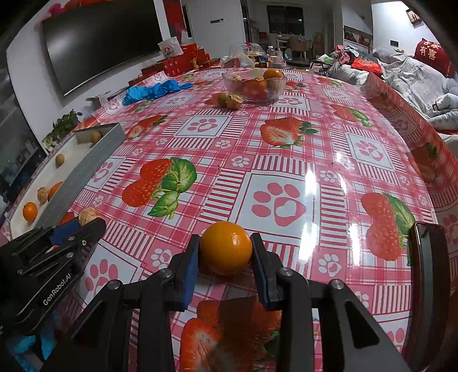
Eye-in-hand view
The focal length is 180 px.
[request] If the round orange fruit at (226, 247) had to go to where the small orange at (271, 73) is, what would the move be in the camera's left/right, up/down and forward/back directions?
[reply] right: 9.2 cm, up: 27.3 cm, forward: 18.2 cm
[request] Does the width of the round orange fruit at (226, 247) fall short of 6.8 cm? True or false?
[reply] true
